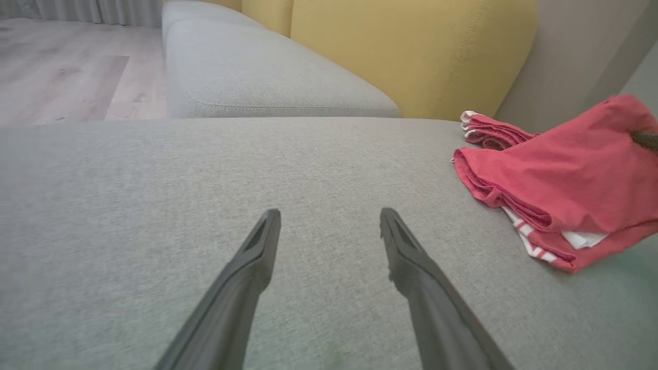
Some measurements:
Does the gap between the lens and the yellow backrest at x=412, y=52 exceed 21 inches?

Yes

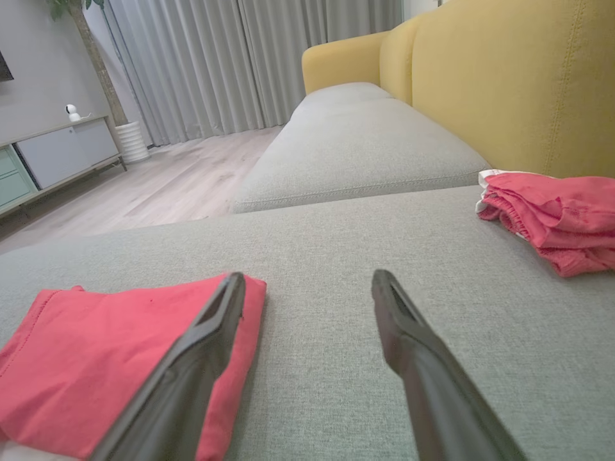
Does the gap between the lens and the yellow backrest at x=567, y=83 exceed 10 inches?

Yes

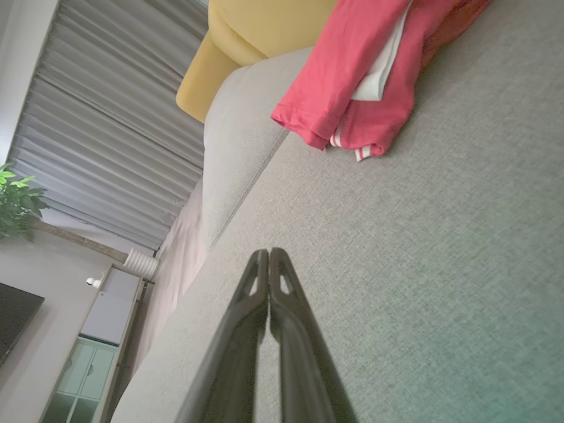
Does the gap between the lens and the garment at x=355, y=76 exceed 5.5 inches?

Yes

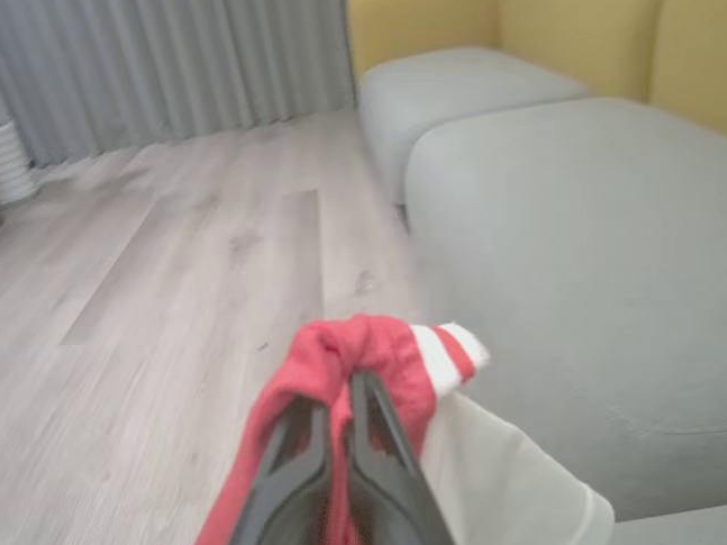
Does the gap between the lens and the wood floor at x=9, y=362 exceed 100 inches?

No

